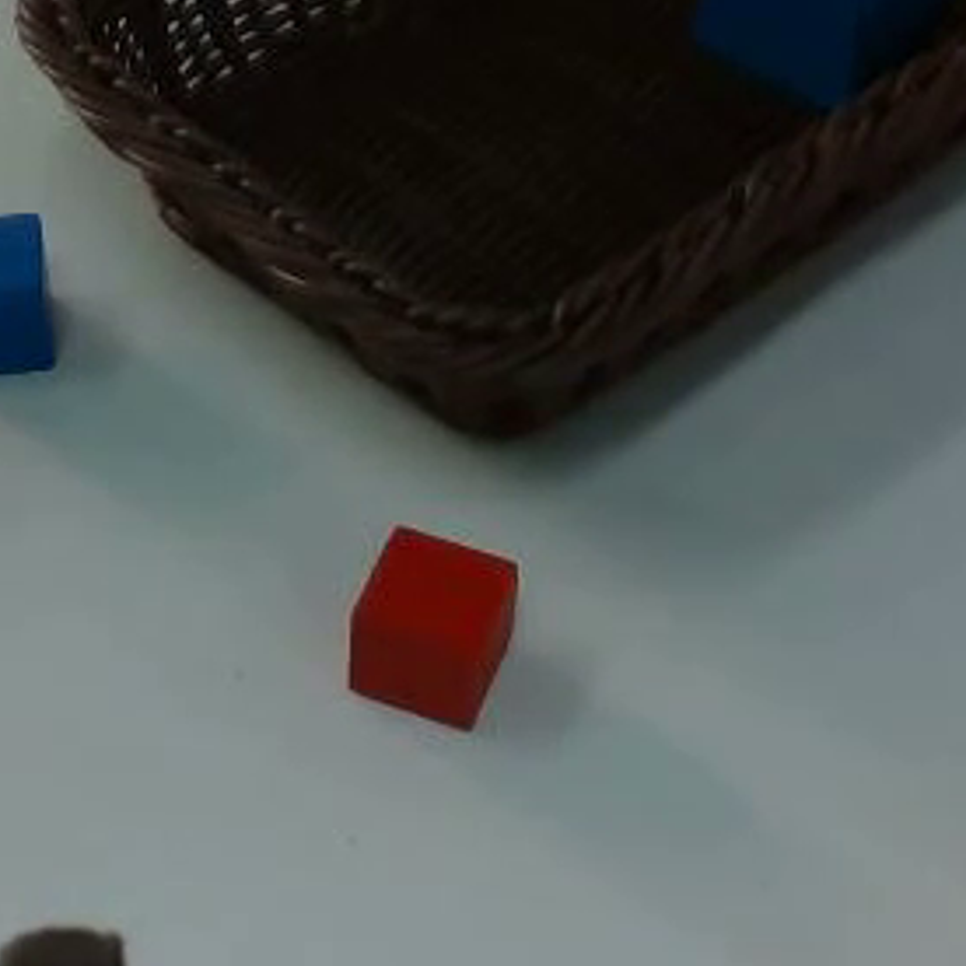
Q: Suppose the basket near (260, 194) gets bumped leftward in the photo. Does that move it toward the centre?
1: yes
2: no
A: 2
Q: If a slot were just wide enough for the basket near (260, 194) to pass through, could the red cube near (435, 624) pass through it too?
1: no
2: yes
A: 2
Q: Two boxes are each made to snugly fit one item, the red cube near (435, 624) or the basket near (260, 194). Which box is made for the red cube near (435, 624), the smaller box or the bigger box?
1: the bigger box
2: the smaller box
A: 2
